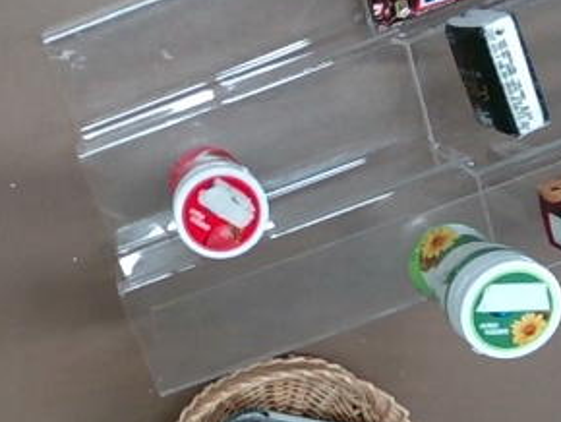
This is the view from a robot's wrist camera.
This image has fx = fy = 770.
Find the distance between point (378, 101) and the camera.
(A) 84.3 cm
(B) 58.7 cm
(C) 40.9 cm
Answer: B
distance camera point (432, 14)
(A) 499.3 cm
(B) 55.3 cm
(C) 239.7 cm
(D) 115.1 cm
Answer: B
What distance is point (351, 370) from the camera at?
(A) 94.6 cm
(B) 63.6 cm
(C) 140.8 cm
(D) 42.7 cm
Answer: B
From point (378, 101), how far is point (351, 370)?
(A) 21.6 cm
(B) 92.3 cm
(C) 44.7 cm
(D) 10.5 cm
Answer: A
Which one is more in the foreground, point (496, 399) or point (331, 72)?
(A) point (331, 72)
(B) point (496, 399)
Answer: A
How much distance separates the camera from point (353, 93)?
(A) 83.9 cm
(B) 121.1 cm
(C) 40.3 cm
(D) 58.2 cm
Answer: D
